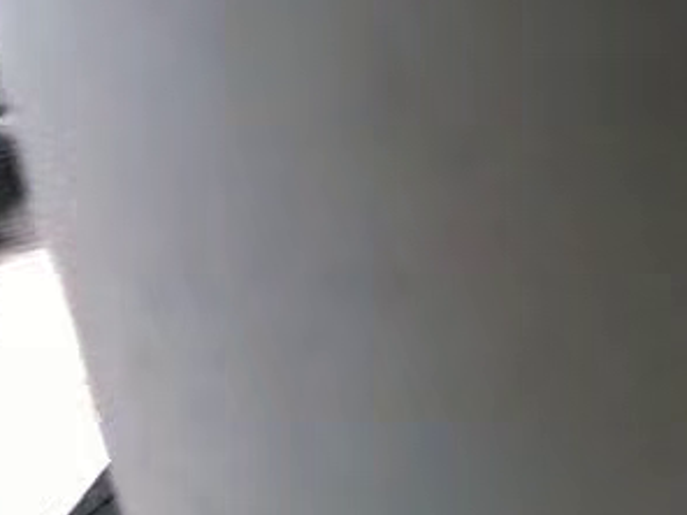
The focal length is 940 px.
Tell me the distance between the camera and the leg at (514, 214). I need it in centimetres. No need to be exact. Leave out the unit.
5
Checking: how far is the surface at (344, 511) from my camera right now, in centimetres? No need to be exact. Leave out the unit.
5
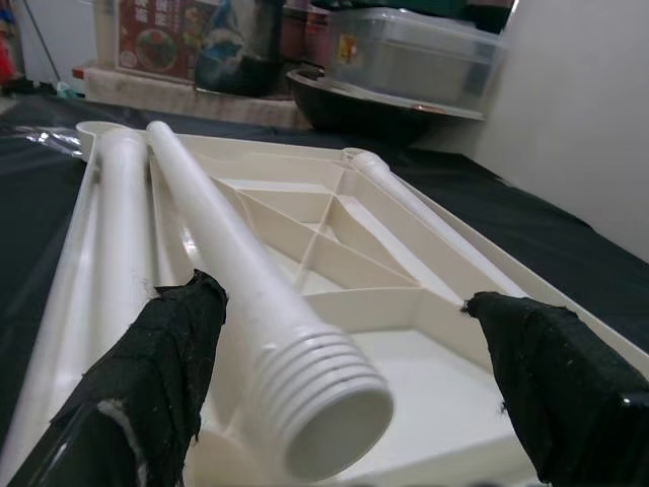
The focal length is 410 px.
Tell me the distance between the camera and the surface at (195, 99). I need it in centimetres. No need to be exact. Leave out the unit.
104
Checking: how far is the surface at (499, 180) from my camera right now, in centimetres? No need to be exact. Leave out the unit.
78
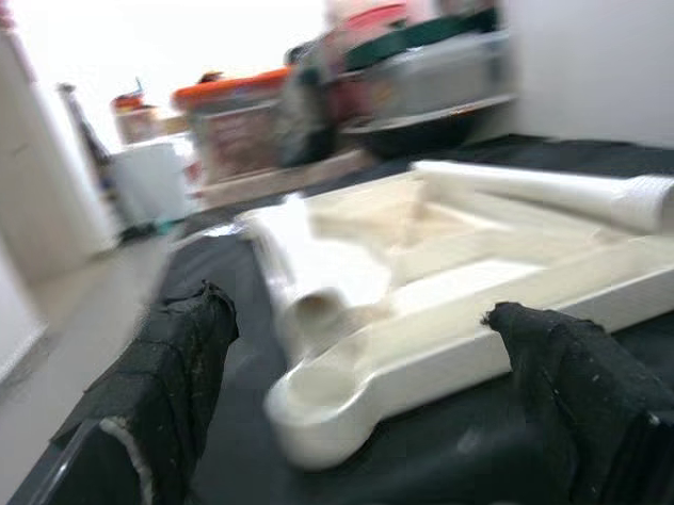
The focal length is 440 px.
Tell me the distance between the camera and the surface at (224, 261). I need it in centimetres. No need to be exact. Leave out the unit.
60
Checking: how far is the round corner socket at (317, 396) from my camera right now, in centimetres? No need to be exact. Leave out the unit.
26
